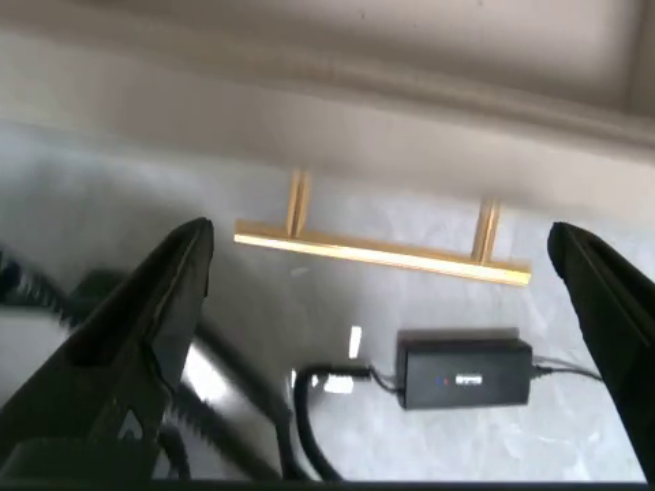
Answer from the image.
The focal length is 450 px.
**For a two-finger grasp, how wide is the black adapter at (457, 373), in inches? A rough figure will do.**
Approximately 4 in.

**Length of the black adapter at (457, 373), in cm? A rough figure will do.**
Best guess, 21 cm.

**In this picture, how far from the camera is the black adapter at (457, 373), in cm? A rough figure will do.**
The depth is 67 cm.

